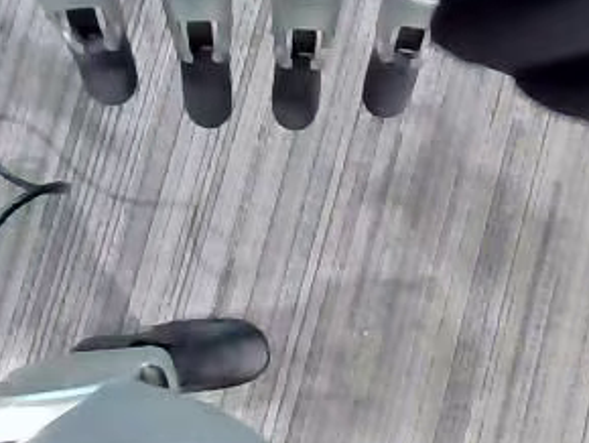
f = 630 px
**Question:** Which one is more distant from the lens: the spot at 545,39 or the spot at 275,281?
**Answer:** The spot at 275,281.

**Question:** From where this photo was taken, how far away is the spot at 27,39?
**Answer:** Roughly 66.5 cm.

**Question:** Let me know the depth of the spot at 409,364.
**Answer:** Roughly 66.0 cm.

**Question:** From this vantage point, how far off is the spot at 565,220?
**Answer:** Roughly 68.5 cm.

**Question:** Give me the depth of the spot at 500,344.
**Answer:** Roughly 66.9 cm.

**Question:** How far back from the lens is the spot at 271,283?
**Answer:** Roughly 65.8 cm.

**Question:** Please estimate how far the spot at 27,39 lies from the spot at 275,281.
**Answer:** Roughly 36.3 cm.

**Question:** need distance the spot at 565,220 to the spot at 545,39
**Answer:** Roughly 64.4 cm.

